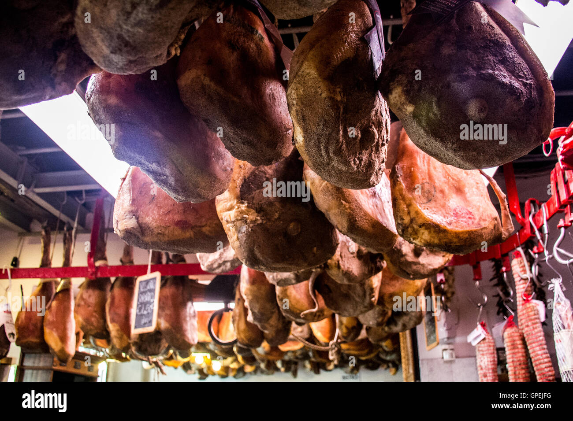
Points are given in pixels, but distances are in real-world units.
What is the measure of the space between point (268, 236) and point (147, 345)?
2.76 m

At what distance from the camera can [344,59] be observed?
2.61 ft

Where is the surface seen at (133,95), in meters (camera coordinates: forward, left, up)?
(0.86, 0.32, 0.24)

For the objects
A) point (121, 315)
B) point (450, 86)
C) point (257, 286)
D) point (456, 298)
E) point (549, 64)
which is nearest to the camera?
point (450, 86)

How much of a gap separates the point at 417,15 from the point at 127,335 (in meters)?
3.69

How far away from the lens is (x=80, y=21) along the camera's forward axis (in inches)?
23.8

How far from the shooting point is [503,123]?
2.36ft

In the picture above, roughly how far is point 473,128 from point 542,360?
242 cm

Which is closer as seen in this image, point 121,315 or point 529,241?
point 529,241

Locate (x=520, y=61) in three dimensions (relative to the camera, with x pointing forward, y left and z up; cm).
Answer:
(75, -42, 27)

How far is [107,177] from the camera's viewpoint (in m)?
2.24

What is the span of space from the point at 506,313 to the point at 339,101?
132 inches

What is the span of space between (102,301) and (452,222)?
3.55 m

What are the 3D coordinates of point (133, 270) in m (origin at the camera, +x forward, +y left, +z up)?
(3.44, 1.26, -0.49)

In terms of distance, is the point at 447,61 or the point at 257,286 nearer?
the point at 447,61

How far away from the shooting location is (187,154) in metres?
0.94

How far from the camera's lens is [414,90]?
769 millimetres

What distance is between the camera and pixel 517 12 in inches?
31.7

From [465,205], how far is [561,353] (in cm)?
155

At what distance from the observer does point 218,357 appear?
229 inches

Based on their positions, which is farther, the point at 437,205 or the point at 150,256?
the point at 150,256

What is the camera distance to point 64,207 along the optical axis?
18.2ft

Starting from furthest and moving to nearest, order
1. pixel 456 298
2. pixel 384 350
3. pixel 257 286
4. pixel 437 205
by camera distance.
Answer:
pixel 384 350 > pixel 456 298 > pixel 257 286 > pixel 437 205
